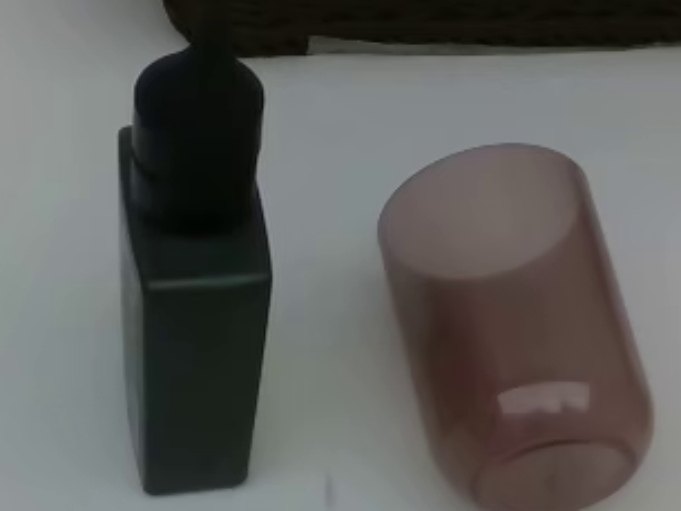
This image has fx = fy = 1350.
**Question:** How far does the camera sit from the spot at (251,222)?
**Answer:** Around 334 millimeters

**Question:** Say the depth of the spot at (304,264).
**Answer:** Around 479 millimeters

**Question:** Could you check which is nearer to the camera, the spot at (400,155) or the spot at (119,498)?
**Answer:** The spot at (119,498)

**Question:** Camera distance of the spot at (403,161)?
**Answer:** Around 518 millimeters

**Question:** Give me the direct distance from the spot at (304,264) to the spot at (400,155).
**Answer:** Around 67 millimeters

